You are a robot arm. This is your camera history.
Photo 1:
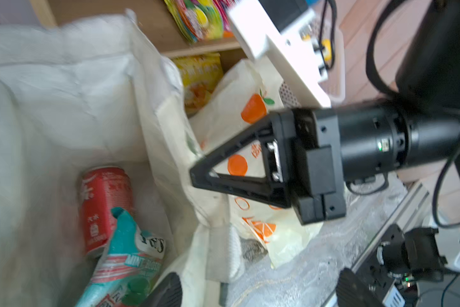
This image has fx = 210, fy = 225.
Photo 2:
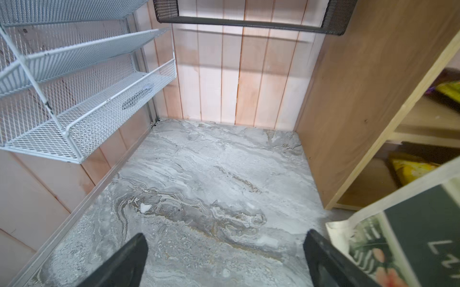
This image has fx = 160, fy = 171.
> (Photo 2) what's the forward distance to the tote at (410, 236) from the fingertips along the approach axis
about 4.7 centimeters
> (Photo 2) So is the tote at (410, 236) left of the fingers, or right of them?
right
